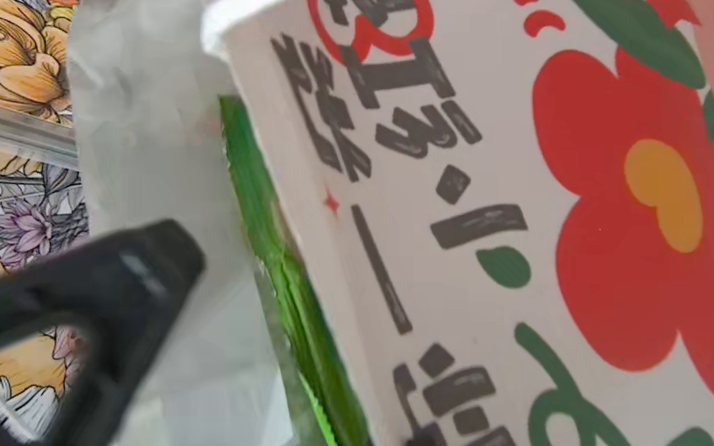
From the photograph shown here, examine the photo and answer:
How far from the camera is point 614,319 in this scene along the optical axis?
128 millimetres

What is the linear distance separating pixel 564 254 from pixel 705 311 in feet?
0.171

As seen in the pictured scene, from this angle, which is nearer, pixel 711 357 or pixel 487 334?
pixel 487 334

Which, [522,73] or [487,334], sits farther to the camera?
[522,73]

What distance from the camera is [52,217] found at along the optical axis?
0.832 m

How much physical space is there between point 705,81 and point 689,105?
18 mm

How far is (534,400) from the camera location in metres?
0.112

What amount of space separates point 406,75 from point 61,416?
8.0cm

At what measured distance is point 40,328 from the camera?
0.089 metres

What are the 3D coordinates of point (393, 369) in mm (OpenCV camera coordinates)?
(6, 22, 96)

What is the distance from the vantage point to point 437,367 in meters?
0.102

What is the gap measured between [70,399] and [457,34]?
97mm

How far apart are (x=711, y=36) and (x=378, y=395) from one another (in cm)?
17.7

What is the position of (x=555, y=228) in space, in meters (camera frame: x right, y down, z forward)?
(0.045, 0.001, 0.126)

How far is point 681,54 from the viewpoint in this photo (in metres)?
0.173

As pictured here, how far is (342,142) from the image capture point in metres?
0.104

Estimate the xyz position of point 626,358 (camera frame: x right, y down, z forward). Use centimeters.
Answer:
(6.1, 2.8, 12.7)

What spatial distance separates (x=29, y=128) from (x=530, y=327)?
847 millimetres

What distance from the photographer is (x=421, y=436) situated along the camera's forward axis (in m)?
0.089

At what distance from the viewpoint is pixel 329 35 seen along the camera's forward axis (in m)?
0.109
